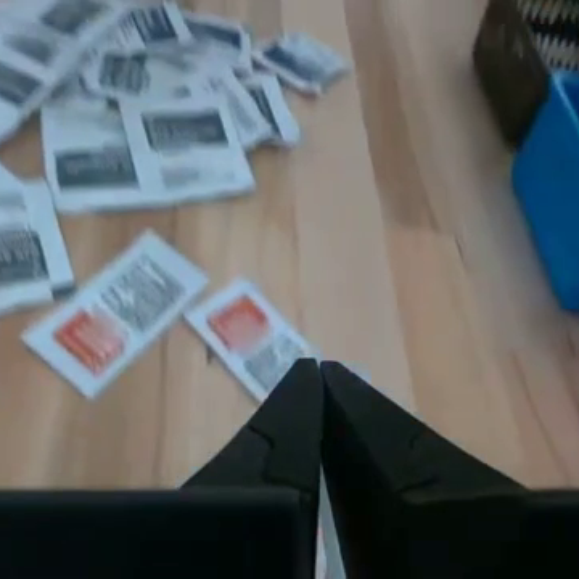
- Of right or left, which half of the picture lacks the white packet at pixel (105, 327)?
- right
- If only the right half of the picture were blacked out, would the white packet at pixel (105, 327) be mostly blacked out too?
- no
